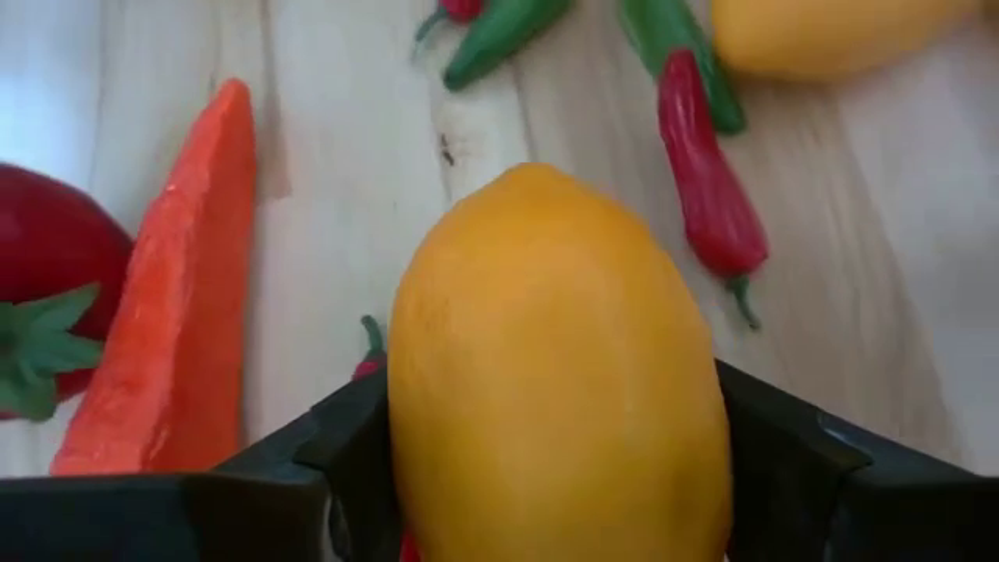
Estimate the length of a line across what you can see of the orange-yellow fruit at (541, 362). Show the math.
Actual span ≈ 5.3 cm
Opposite edges: (391, 362), (712, 362)
Apparent span = 712 - 391 = 321 px
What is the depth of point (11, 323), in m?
0.115
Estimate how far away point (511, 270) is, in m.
0.079
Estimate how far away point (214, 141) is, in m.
0.145
